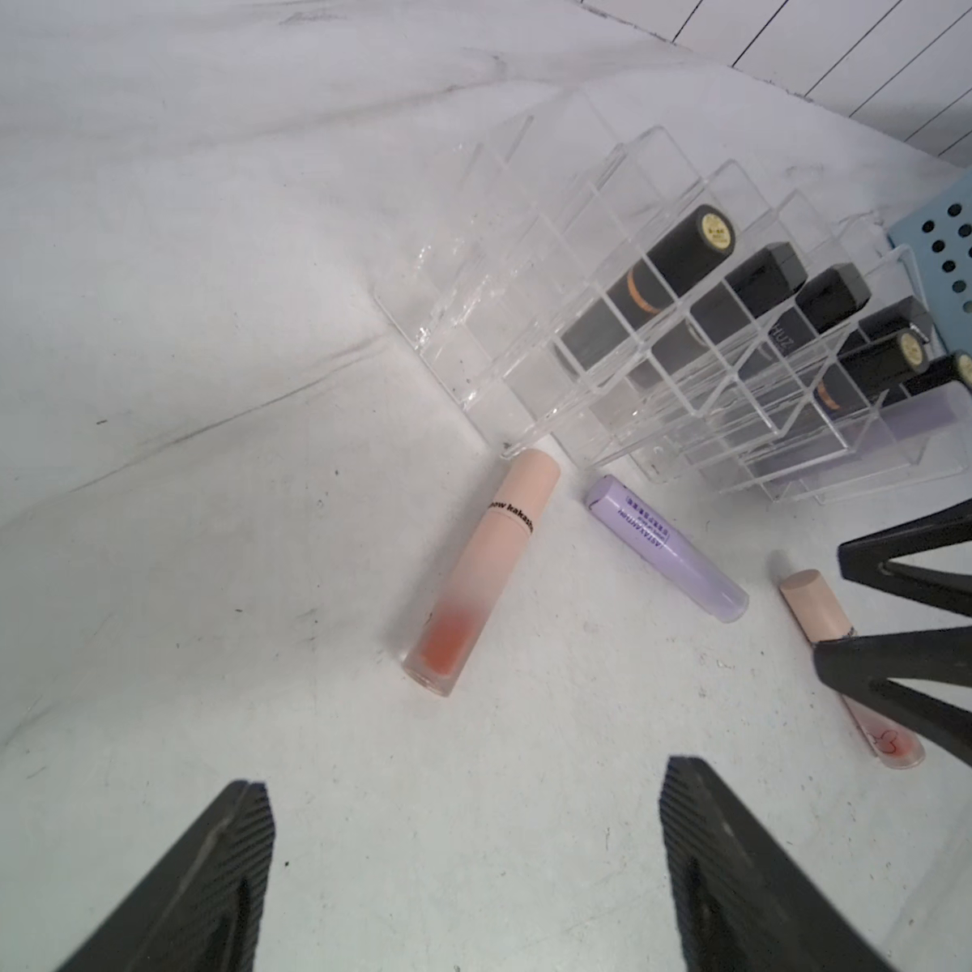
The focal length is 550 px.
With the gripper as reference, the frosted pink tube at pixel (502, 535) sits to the right.
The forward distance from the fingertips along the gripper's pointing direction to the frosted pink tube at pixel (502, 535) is 105 millimetres.
